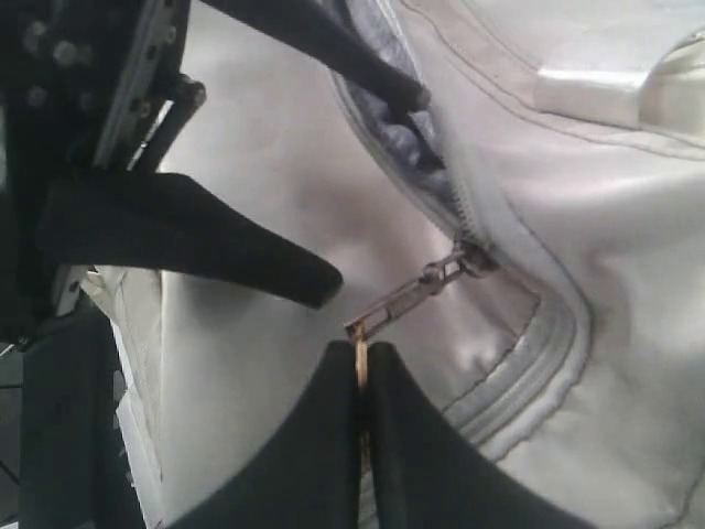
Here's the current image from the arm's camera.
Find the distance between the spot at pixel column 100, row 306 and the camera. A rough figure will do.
43 cm

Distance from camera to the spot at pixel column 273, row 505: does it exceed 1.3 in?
Yes

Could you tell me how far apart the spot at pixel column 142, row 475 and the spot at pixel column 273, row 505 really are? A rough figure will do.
40 cm

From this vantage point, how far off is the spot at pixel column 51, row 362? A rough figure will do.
53 cm

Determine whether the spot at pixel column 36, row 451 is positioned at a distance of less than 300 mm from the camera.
No

